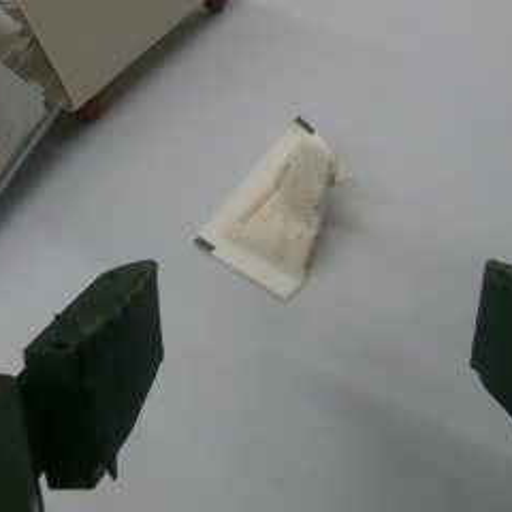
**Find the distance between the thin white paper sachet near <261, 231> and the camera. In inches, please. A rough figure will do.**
7

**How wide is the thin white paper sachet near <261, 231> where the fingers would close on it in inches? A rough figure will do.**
2

